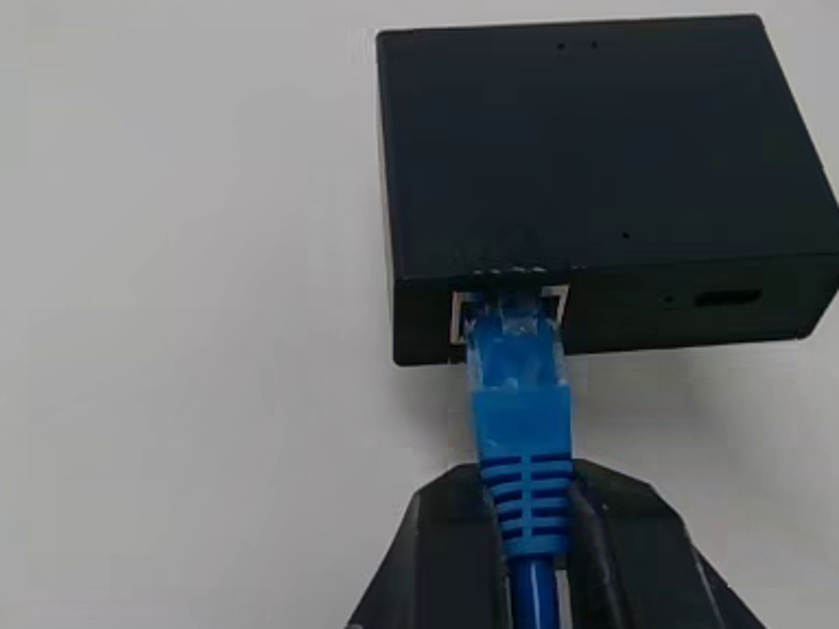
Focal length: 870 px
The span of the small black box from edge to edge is 5.5 centimetres.
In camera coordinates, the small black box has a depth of 10.8 centimetres.
